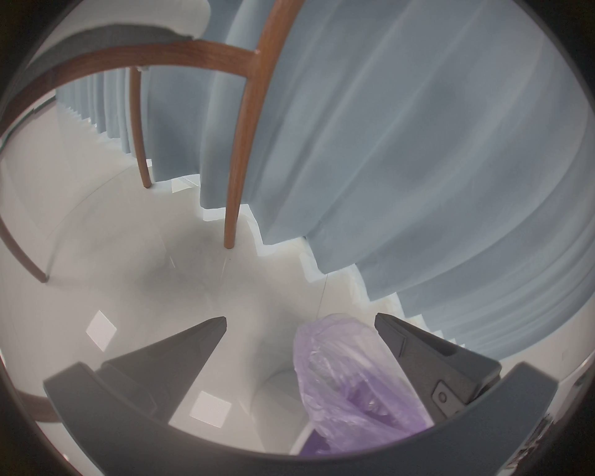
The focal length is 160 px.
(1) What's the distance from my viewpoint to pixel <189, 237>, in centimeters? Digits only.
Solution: 36.5
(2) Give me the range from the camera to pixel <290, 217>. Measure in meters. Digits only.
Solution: 0.351
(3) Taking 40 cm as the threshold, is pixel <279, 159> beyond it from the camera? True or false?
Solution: false
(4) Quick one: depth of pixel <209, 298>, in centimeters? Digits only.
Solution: 31.4
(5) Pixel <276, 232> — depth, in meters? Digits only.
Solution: 0.377
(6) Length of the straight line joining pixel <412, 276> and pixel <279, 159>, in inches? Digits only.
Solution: 16.8
